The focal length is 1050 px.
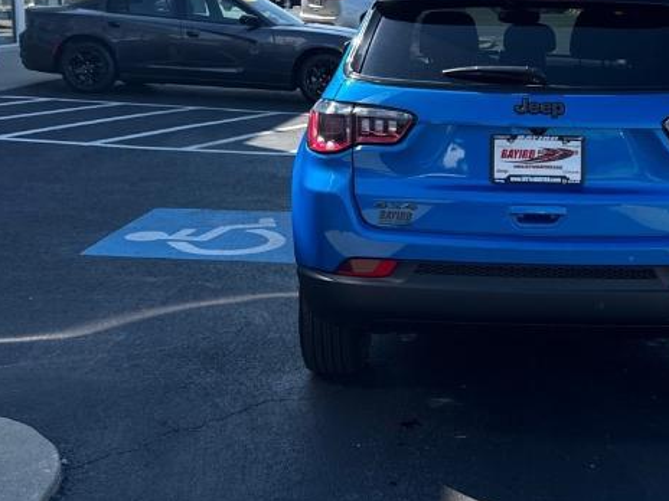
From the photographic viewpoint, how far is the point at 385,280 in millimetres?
3830

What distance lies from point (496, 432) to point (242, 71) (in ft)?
35.6

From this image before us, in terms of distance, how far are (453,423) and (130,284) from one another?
257 cm

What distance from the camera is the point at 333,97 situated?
156 inches

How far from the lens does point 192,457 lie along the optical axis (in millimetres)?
4055

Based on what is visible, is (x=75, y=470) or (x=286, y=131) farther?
(x=286, y=131)

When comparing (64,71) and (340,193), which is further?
(64,71)

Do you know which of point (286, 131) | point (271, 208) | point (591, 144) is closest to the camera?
point (591, 144)

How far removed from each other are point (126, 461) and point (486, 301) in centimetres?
144

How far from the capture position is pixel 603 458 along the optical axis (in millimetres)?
3921

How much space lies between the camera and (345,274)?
390 centimetres

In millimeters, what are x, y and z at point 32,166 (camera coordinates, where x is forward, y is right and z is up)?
(9749, -2663, 771)

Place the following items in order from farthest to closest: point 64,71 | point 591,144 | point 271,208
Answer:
1. point 64,71
2. point 271,208
3. point 591,144

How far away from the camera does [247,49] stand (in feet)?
46.8

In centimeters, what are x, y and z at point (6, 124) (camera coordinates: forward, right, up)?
(1229, -365, 144)

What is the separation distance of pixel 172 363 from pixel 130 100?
1036 centimetres

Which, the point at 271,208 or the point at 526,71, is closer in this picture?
the point at 526,71

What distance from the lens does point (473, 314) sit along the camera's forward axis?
3.79 meters

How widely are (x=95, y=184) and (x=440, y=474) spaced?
18.9 ft

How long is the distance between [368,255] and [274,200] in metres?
4.46

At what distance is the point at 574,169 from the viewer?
12.0 ft

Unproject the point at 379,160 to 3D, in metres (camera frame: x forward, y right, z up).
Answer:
(3.81, 0.17, 0.33)

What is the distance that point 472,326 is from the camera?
151 inches
